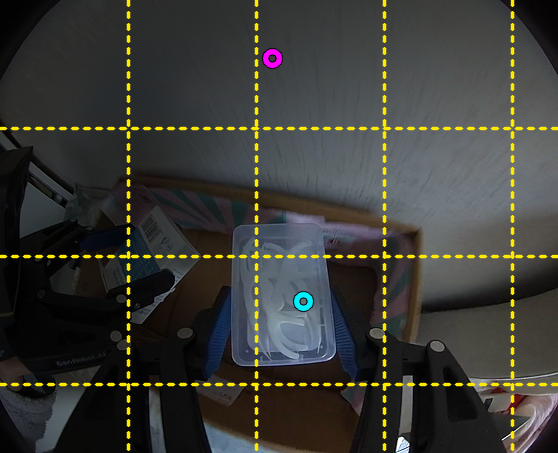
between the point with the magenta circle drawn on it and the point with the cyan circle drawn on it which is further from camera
The point with the cyan circle drawn on it.
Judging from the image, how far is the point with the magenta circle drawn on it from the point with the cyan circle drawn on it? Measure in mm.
123mm.
